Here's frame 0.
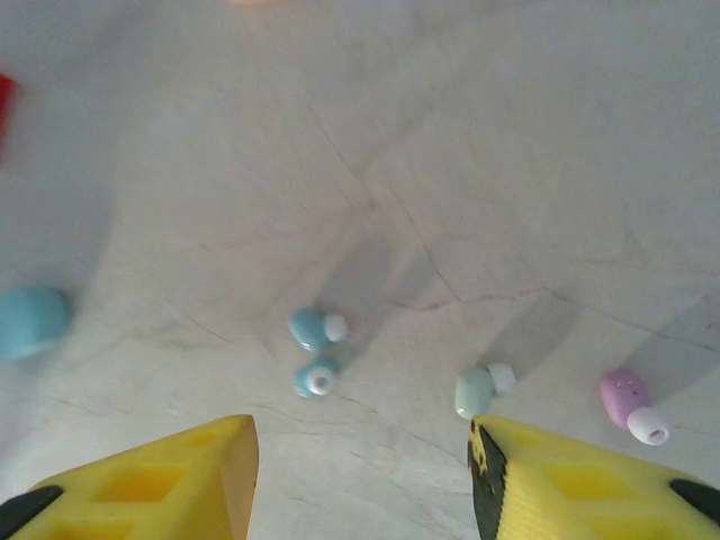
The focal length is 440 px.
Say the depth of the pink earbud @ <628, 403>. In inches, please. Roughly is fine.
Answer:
Depth: 6 inches.
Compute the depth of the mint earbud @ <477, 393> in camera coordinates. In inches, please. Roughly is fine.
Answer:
Roughly 7 inches.
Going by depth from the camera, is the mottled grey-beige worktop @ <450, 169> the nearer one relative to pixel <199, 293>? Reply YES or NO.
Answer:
YES
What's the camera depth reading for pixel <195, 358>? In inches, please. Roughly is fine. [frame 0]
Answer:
Approximately 10 inches.
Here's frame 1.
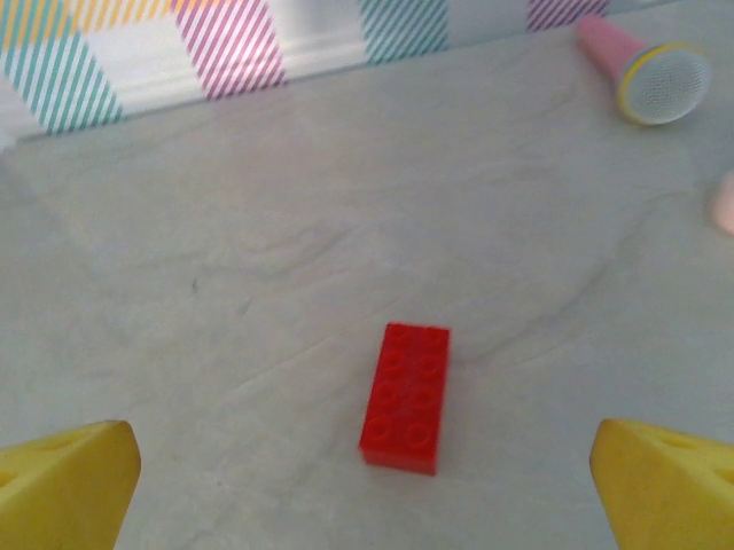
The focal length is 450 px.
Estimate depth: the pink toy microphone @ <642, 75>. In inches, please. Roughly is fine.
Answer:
12 inches, roughly.
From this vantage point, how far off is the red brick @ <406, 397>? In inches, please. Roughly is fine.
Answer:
It's 8 inches away.
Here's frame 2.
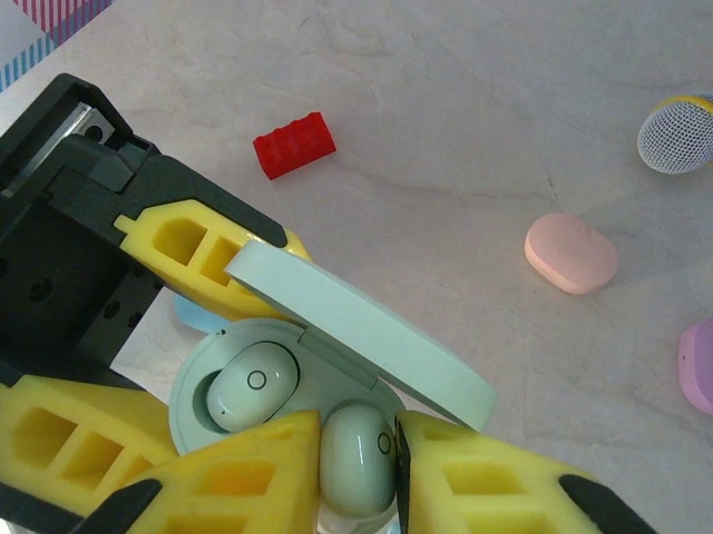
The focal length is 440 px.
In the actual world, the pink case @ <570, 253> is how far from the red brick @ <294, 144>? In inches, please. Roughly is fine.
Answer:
Around 9 inches.
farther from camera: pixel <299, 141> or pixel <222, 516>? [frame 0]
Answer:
Pixel <299, 141> is the farther one.
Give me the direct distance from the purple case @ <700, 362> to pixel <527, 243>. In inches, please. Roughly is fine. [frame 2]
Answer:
roughly 5 inches
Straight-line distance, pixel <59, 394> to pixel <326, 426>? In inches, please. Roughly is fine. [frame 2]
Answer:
Straight line: 2 inches.
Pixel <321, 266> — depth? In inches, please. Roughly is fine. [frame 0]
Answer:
About 8 inches from the camera.
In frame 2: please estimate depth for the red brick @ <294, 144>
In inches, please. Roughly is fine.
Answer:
The camera is 14 inches from the red brick @ <294, 144>.
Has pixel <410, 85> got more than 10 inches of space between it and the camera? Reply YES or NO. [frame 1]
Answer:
YES
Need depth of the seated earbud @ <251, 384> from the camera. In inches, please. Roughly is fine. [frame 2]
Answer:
Close to 4 inches.
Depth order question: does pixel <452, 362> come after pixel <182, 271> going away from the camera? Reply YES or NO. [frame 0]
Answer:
NO
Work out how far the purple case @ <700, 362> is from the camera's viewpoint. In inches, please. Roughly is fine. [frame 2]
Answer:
Somewhere near 10 inches.
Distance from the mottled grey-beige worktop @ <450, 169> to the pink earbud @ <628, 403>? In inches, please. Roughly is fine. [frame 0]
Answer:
Roughly 4 inches.
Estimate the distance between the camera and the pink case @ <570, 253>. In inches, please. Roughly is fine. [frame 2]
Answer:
Its depth is about 11 inches.
